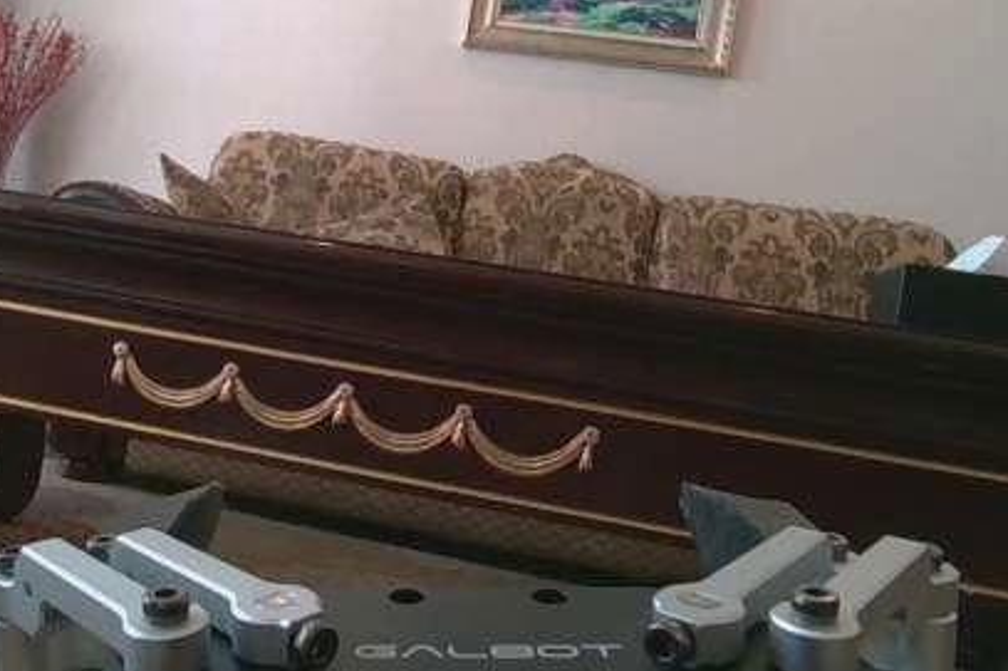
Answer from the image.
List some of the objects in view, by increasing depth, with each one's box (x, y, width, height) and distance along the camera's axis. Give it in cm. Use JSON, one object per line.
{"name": "patterned cushion", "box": [161, 154, 82, 69], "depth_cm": 234.5}
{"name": "patterned cushion", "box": [649, 196, 305, 123], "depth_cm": 250.2}
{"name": "patterned cushion", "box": [315, 198, 136, 57], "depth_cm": 259.1}
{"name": "patterned cushion", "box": [458, 154, 198, 128], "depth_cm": 265.0}
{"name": "patterned fabric sofa", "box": [57, 131, 897, 188], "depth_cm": 265.0}
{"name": "patterned cushion", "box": [211, 131, 255, 114], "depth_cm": 277.6}

